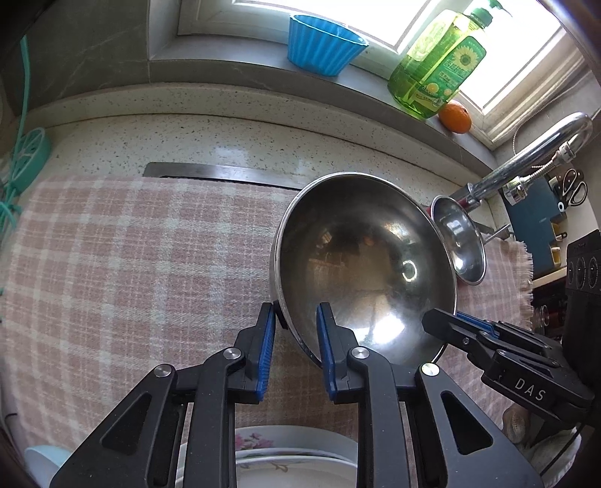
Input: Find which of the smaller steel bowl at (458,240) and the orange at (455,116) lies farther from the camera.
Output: orange
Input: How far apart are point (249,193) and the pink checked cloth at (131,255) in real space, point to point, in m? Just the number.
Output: 0.122
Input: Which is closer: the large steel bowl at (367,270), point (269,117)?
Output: large steel bowl at (367,270)
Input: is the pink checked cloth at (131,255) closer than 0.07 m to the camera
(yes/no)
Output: No
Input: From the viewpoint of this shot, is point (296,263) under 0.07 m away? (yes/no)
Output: No
